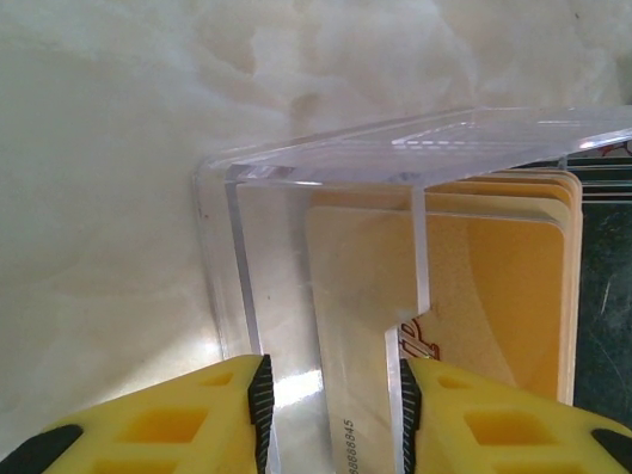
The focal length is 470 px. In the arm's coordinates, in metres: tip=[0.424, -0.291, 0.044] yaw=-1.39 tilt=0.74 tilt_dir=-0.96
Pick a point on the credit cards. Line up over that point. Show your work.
Credit cards: at (483, 300)
Spot straight below the gripper: (264, 334)
Offset right in the image: about 0.023 m
Offset up in the image: about 0.016 m
Image right, in the arm's axes = (cos(yaw), sin(yaw)) = (cos(-1.39), sin(-1.39)) = (0.180, -0.984)
Image up, in the arm's axes = (-sin(yaw), cos(yaw)) = (0.984, 0.180)
Move = offset right * image right + offset up * image up = 0.023 * (0.180, -0.984) + 0.016 * (0.984, 0.180) = (0.020, -0.020) m
Goal = tip + move = (0.424, -0.291) + (0.020, -0.020) = (0.444, -0.311) m
Length of the move = sqrt(0.020^2 + (-0.020)^2) = 0.028 m
Lined up before the move (within 0.02 m)? 0.028 >= 0.02, so no
